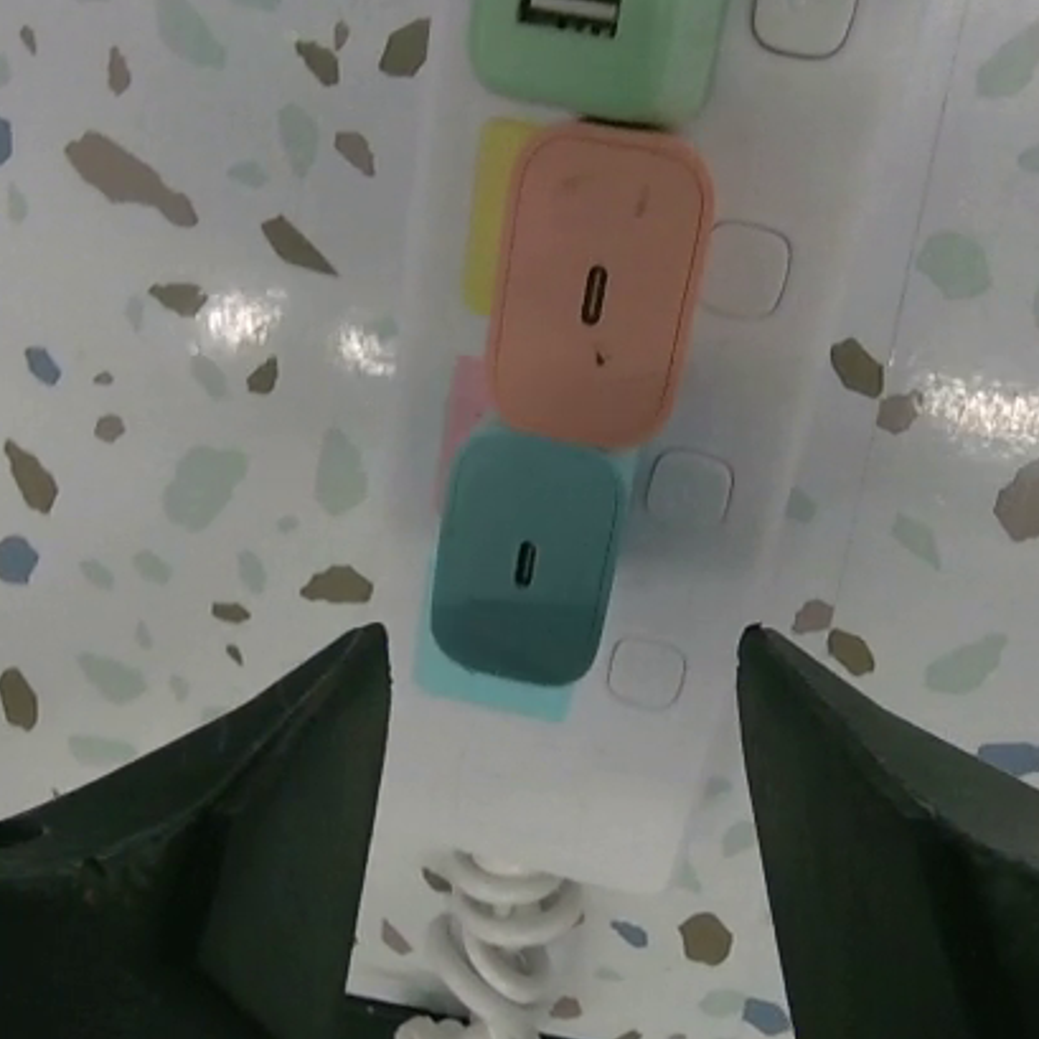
The real-world width of the teal plug at (x=532, y=529) is close to 2.6 cm.
